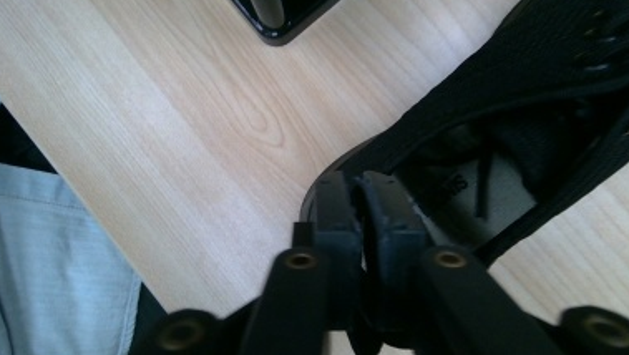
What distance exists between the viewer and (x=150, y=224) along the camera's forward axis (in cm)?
22.2

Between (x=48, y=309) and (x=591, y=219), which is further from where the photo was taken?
(x=48, y=309)

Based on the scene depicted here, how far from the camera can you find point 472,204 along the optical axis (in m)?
0.18

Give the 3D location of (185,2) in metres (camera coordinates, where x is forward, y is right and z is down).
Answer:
(0.223, -0.080, -0.108)

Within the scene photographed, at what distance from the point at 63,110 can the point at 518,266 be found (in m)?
0.29

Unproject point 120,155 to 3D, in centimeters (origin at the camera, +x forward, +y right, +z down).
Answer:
(22.4, -11.9, -1.4)

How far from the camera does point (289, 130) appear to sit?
0.22m

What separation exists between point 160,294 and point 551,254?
233 mm

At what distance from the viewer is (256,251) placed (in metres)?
0.22

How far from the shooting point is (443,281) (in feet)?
0.21

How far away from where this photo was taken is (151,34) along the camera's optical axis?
0.22 m

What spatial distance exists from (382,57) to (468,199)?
0.10m

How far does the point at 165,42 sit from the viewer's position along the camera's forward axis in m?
0.22

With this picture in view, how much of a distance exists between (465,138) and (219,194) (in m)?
0.14

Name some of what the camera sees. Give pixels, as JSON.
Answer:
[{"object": "shoe", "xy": [553, 85]}]

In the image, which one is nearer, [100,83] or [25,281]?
[100,83]

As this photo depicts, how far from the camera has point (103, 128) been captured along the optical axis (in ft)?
0.74

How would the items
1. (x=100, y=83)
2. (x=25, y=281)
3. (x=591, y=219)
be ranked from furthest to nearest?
1. (x=25, y=281)
2. (x=100, y=83)
3. (x=591, y=219)
